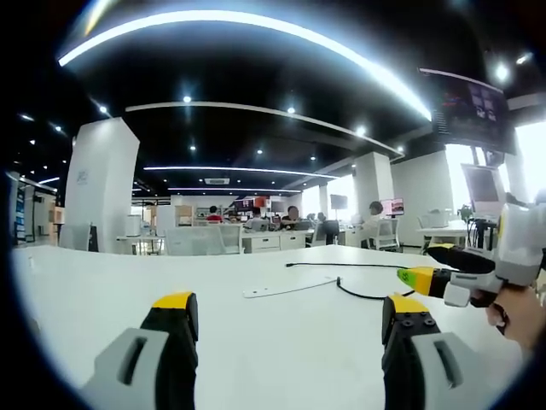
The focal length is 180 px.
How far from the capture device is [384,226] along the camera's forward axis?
2.926 metres

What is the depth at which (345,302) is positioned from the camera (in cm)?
34.9

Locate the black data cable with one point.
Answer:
[363,296]

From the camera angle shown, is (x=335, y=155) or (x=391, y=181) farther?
(x=335, y=155)

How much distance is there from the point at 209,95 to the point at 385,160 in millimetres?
4432

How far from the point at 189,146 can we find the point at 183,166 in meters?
0.879

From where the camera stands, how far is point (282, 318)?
305 mm

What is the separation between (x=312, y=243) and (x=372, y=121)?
270.9 cm

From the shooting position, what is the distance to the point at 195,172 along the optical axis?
507.9cm

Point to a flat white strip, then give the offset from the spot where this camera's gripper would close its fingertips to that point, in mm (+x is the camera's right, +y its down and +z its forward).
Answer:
[292,288], offset (19, 164, 337)

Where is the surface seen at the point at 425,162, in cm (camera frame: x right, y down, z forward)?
(411.9, -139.5, 402.6)

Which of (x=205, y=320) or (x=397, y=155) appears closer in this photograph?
(x=205, y=320)

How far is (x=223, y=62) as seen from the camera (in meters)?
1.651

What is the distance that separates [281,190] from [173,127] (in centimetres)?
413.6

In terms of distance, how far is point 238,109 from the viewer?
2750 mm

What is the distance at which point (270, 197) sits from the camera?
618.2cm

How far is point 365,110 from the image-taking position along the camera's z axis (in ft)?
8.997

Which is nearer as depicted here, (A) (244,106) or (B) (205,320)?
(B) (205,320)

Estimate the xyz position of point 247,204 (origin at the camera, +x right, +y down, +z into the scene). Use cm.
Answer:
(-111.3, -15.3, 513.7)
